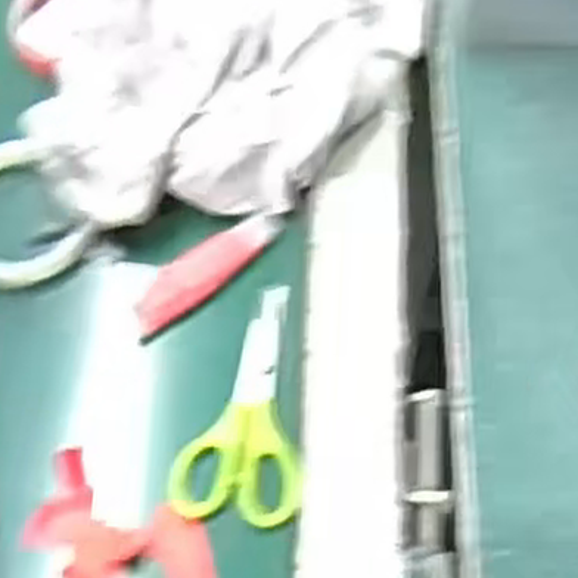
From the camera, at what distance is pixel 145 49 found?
64.5 cm

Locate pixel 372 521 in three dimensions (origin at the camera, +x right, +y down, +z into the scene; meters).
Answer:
(0.039, 0.109, 0.548)

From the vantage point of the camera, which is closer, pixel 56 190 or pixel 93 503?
pixel 93 503

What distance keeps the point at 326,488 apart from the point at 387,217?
6.20 inches

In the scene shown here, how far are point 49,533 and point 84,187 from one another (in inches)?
7.24

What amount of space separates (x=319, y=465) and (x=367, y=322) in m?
0.083

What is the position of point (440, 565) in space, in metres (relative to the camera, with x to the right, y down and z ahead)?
(0.071, 0.130, 0.550)

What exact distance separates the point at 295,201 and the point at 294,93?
0.059m

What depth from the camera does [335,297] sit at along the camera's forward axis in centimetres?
61.4

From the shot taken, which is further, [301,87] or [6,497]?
[301,87]

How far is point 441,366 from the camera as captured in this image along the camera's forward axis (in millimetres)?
608

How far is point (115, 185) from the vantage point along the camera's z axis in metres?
0.617

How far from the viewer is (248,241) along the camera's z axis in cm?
63.5

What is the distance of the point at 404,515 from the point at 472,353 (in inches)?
4.05

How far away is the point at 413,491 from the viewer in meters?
0.573

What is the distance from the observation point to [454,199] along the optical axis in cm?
66.1

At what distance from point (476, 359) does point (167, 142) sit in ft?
0.658

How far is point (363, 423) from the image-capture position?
1.895 ft

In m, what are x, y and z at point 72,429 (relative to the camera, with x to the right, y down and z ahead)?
(-0.106, 0.069, 0.580)

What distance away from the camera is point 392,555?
1.769 feet
